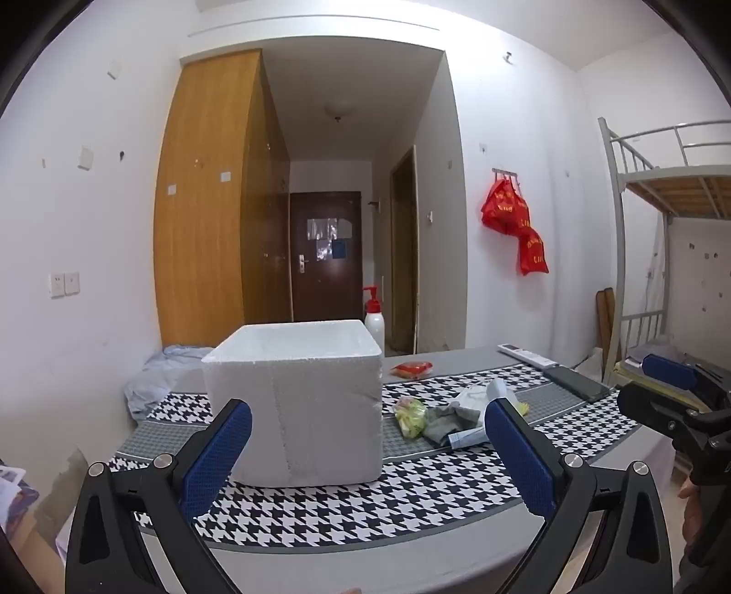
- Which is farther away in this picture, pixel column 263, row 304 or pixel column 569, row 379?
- pixel column 263, row 304
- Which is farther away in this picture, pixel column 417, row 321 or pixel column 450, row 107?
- pixel column 417, row 321
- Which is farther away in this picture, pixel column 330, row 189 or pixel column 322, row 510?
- pixel column 330, row 189
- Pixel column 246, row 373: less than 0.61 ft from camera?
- no
